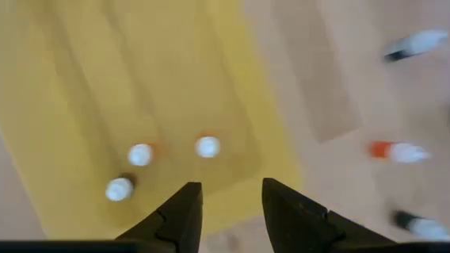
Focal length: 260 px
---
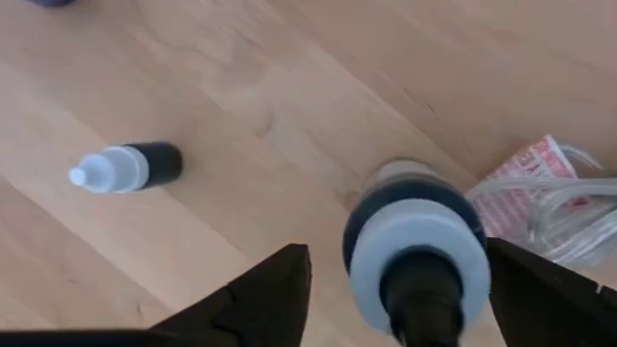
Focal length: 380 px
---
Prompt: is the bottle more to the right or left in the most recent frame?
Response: left

